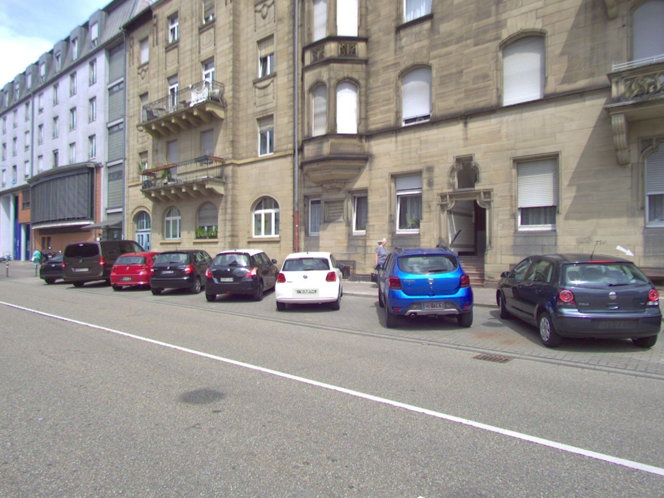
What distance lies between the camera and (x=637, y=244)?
11.7 metres

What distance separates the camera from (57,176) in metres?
33.3

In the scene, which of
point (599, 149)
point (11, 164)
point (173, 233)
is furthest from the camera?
point (11, 164)

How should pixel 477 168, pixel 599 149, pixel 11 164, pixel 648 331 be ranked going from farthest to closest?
pixel 11 164, pixel 477 168, pixel 599 149, pixel 648 331

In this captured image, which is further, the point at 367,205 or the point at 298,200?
the point at 298,200

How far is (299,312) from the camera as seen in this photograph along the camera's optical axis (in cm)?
1133

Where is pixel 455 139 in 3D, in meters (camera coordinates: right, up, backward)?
(4.01, 3.47, -14.70)

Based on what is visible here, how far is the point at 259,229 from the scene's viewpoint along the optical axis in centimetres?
2118

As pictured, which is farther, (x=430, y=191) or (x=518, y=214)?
(x=430, y=191)

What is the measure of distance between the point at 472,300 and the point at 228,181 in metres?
15.4

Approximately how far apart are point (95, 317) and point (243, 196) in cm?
1170

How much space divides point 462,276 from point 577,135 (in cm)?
669

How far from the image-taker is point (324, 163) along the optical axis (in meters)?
16.8

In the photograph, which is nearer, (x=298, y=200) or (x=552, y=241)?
(x=552, y=241)

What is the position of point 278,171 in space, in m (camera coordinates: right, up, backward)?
(-2.42, 3.34, -19.74)

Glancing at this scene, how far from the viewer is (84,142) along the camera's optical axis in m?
33.0

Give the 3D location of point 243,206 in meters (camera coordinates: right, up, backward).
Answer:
(-4.31, 2.00, -21.27)

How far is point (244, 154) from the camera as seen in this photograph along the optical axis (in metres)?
21.2

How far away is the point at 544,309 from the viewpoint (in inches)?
309

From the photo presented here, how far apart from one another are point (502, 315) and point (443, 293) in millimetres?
2523

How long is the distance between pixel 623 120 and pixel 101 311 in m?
13.9

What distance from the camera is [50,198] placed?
34153 mm

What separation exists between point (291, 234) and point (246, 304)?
268 inches
